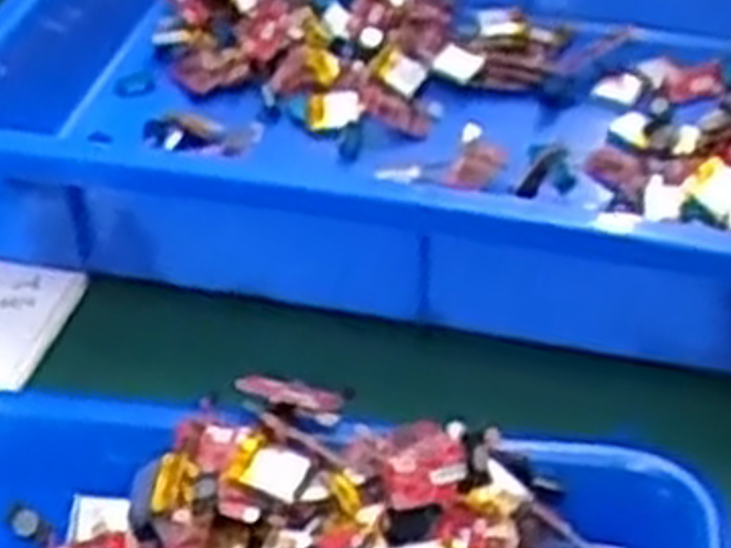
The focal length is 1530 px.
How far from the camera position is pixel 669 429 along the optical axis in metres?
0.502

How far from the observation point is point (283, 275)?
527 mm

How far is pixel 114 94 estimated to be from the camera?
2.115 feet

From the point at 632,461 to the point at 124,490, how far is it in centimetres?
15.3

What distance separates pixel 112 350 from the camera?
543mm

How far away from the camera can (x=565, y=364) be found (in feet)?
1.699

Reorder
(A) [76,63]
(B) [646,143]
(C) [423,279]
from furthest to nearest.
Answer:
1. (A) [76,63]
2. (B) [646,143]
3. (C) [423,279]

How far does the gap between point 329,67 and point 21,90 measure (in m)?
0.135

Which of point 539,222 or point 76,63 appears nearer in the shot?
point 539,222

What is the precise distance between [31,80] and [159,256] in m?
0.161

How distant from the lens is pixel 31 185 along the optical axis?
52.7 centimetres

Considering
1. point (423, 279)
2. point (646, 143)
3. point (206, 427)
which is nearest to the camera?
point (206, 427)

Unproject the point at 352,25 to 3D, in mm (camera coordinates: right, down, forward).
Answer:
(-5, -104, 641)

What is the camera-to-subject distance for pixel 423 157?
0.598 m

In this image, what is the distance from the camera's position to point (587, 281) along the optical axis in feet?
1.615

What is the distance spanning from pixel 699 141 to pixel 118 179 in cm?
22.5

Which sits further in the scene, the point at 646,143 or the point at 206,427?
the point at 646,143

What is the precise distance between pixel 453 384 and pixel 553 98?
0.163 metres

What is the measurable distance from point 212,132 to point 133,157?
9.6 centimetres

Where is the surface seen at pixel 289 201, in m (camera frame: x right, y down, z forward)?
(-0.025, -0.023, 0.495)

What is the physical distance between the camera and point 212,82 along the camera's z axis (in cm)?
64.6

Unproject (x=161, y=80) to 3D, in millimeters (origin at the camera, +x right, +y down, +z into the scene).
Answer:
(-86, -81, 646)
